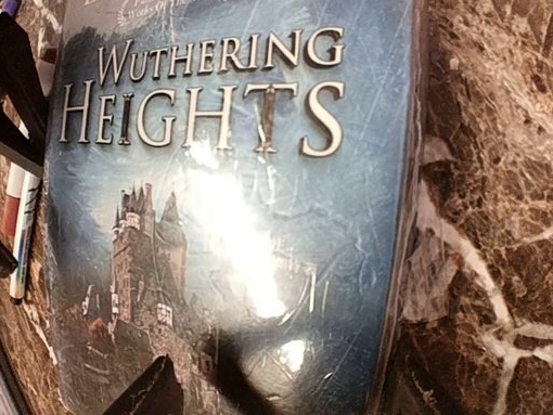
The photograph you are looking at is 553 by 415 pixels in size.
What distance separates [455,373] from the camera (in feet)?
0.29

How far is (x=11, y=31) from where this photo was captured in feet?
0.40

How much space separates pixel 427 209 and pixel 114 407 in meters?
0.09

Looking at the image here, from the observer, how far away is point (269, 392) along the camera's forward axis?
9.2 centimetres

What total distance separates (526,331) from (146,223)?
0.369 ft

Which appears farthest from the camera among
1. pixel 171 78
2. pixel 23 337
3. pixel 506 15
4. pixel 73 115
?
pixel 23 337

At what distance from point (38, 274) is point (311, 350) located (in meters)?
0.19

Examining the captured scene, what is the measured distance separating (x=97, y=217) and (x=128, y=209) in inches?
0.71

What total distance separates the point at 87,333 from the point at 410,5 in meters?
0.15

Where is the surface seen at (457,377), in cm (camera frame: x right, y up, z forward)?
(5.0, -4.8, 8.9)

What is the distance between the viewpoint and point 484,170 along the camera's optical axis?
3.28 inches

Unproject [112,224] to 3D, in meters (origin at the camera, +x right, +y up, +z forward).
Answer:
(-0.055, -0.006, 0.116)

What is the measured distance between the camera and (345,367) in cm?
8.2

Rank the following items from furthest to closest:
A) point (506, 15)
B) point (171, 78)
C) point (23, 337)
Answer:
point (23, 337)
point (171, 78)
point (506, 15)

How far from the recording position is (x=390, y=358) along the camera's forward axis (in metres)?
0.09

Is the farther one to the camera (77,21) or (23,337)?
(23,337)

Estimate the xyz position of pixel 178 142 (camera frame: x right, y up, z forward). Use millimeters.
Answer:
(-28, 18, 101)

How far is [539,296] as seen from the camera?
78mm

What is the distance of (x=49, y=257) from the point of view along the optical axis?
0.457ft

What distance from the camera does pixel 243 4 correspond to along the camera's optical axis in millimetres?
90

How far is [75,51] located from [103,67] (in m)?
0.03

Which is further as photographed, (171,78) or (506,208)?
(171,78)

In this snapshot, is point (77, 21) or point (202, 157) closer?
point (202, 157)
